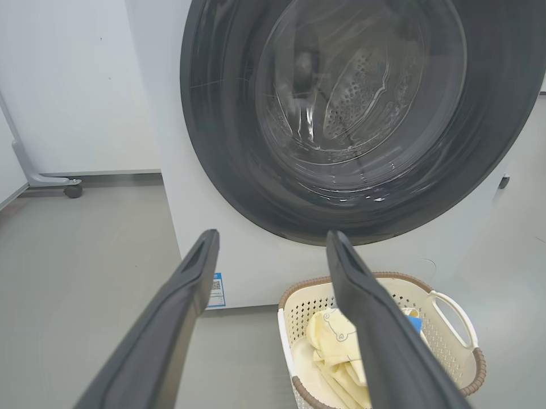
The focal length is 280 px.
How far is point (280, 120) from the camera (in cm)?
43.0
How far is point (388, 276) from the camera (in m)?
0.539
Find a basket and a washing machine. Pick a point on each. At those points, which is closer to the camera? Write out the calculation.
Basket: at (308, 297), depth ≈ 53.4 cm
Washing machine: at (341, 107), depth ≈ 44.7 cm
Compare the depths: 44.7 < 53.4
Answer: washing machine
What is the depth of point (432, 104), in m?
0.425
